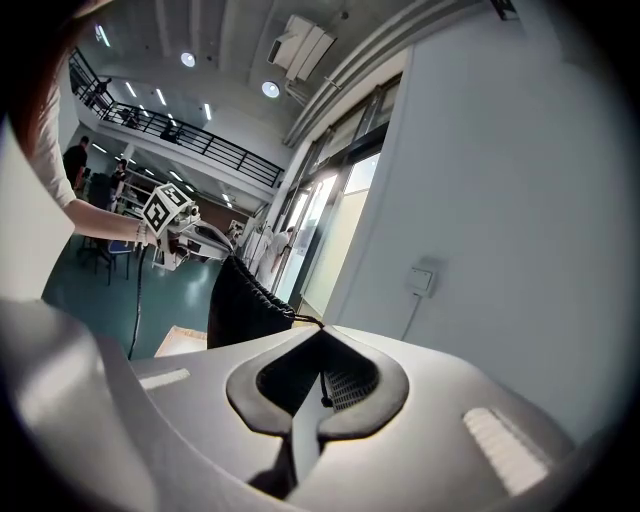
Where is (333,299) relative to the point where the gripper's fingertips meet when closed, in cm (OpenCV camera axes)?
(7.5, 18.0, 60.0)

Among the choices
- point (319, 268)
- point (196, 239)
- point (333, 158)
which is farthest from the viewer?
point (333, 158)

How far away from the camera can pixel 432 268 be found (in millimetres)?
401

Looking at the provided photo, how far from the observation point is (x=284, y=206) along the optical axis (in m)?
4.425

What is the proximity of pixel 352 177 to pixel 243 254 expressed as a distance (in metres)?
2.733

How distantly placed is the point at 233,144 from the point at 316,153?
340.3 centimetres

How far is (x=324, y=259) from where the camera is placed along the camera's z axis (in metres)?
1.607

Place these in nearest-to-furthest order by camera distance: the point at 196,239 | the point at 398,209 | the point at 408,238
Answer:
the point at 196,239, the point at 408,238, the point at 398,209

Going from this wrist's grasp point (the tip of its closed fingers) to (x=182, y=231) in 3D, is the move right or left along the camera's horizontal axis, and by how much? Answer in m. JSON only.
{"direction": "left", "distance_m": 0.245}

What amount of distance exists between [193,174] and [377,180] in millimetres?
7945

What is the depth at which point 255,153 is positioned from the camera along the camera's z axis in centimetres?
487.1

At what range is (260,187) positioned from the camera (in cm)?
517.0

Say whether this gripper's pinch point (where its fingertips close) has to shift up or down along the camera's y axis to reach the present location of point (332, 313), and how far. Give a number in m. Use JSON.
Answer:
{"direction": "down", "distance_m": 0.241}

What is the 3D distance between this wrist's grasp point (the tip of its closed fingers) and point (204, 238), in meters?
0.267

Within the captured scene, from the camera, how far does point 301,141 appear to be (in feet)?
15.702

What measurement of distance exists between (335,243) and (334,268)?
0.913 feet

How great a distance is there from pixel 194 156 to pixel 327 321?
22.103 feet

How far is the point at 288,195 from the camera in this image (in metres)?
4.391

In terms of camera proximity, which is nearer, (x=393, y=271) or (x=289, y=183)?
(x=393, y=271)

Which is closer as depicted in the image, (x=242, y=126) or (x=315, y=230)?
(x=315, y=230)

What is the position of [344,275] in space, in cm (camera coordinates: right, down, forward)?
(12.0, 11.5, 70.6)

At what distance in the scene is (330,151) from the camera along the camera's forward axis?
3.083 metres

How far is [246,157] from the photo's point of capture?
4.820m

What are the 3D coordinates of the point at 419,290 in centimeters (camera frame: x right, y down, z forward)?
(31.3, 12.2, 41.2)

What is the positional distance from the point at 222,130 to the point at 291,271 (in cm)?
610.6

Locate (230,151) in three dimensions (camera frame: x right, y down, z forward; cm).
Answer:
(-331.2, -372.9, 452.4)

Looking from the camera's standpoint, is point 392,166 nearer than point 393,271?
No
